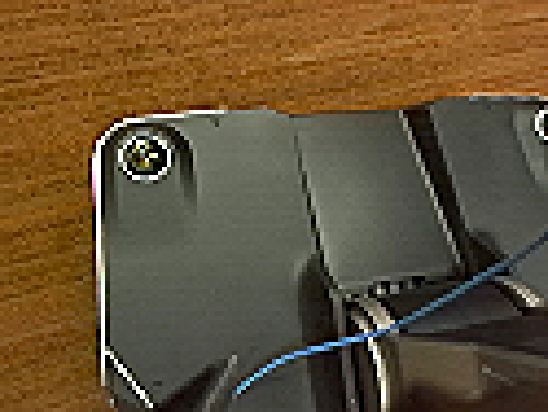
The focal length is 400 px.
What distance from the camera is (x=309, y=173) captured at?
50.9 centimetres

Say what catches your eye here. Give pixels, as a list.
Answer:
- thin blue cable (449, 295)

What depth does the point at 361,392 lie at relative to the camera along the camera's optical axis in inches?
14.01

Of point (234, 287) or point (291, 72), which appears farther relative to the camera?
point (291, 72)

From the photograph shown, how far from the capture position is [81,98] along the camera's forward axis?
0.722m

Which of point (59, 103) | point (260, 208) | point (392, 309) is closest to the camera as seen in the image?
point (392, 309)

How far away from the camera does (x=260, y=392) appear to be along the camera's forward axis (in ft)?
1.297

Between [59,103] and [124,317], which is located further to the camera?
[59,103]

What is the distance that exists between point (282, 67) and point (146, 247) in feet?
1.692

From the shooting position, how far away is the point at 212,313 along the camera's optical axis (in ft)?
1.360

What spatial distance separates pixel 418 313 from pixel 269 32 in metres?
0.656

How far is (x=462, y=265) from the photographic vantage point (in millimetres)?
492

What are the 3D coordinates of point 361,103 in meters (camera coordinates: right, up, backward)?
(0.181, 0.213, -0.813)

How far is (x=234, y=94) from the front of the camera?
0.773m

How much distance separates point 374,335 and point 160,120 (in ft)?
1.071

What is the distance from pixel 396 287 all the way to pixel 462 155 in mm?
201

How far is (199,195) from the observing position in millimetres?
448

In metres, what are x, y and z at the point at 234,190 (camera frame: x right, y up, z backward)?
(-0.045, 0.018, -0.456)
